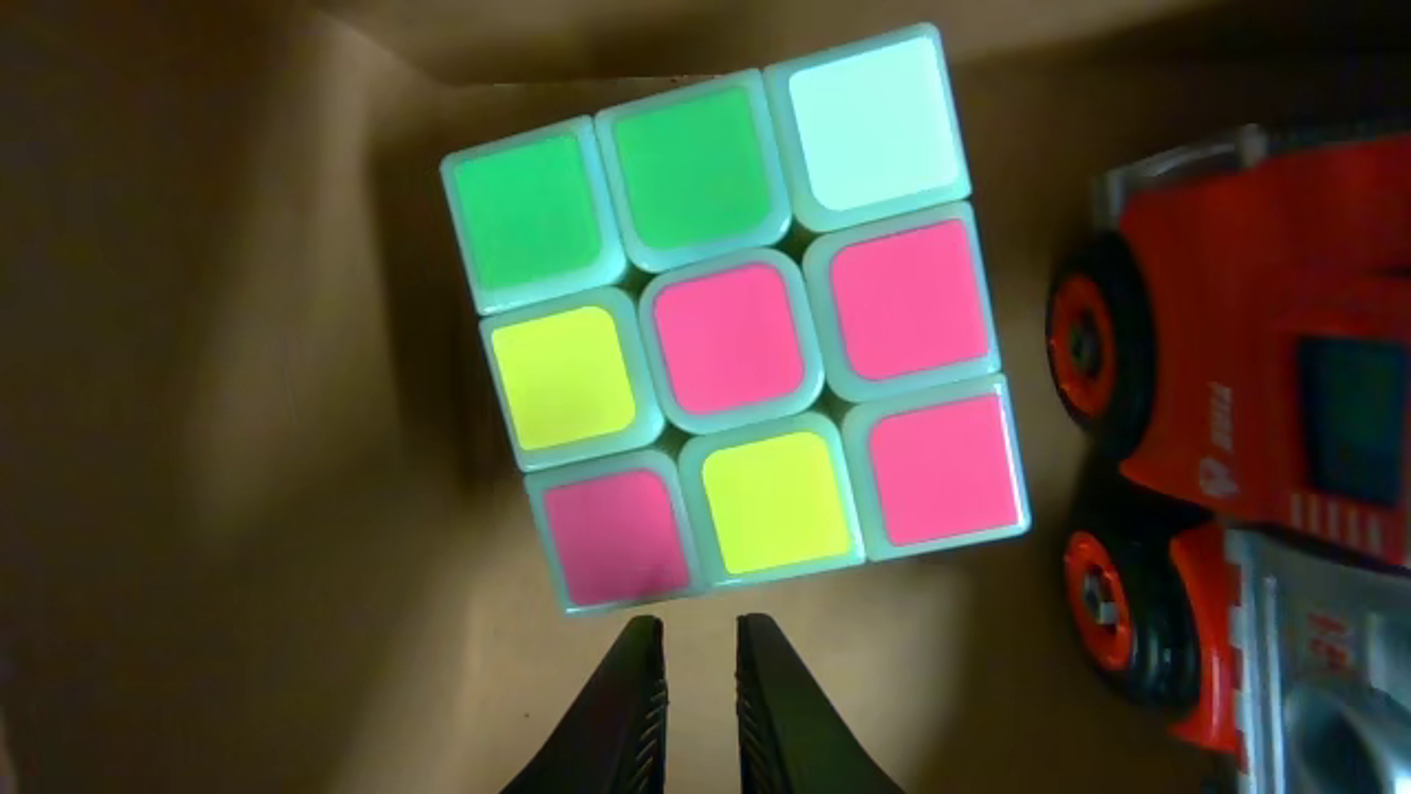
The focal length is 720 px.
* **the colourful puzzle cube near (728, 320) real width:** 20 mm
* **measured distance the colourful puzzle cube near (728, 320) to the red toy truck near (1231, 298):** 72 mm
